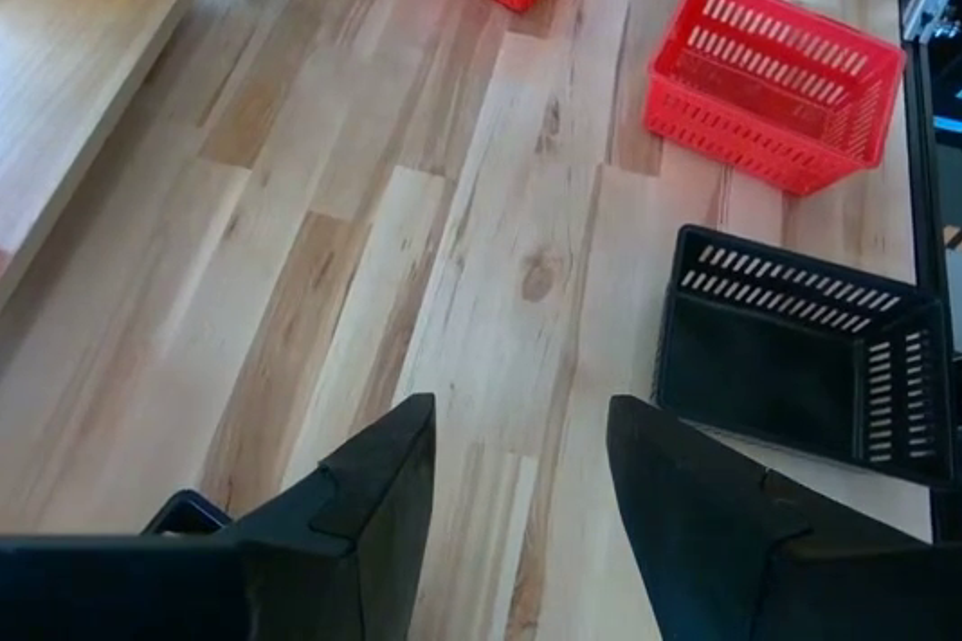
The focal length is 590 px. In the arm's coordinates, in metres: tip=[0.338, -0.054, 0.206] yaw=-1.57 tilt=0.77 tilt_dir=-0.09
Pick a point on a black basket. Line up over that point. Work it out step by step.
Black basket: pixel (800, 361)
Going straight down, the gripper lands at: (466, 525)
Error right in the picture ~ 0.210 m
Error up in the picture ~ 0.098 m
Picture right, in the arm's axes = (cos(yaw), sin(yaw)) = (cos(-1.57), sin(-1.57)) = (0.001, -1.000)
Picture up, in the arm's axes = (-sin(yaw), cos(yaw)) = (1.000, 0.001)
Move = error right * picture right + error up * picture up = 0.210 * (0.001, -1.000) + 0.098 * (1.000, 0.001) = (0.098, -0.210) m
Target = tip + move = (0.338, -0.054) + (0.098, -0.210) = (0.436, -0.264) m
Distance to move = sqrt(0.098**2 + (-0.210)**2) = 0.232 m
Lined up before the move (within 0.02 m)? 0.232 >= 0.02, so no
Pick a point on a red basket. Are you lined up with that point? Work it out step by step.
Red basket: pixel (779, 83)
Going straight down, the gripper lands at: (466, 525)
Error right in the picture ~ 0.236 m
Error up in the picture ~ 0.318 m
Picture right, in the arm's axes = (cos(yaw), sin(yaw)) = (cos(-1.57), sin(-1.57)) = (0.001, -1.000)
Picture up, in the arm's axes = (-sin(yaw), cos(yaw)) = (1.000, 0.001)
Move = error right * picture right + error up * picture up = 0.236 * (0.001, -1.000) + 0.318 * (1.000, 0.001) = (0.318, -0.236) m
Target = tip + move = (0.338, -0.054) + (0.318, -0.236) = (0.656, -0.290) m
Distance to move = sqrt(0.318**2 + (-0.236)**2) = 0.396 m
Lined up (within 0.02 m)? 0.396 >= 0.02, so no
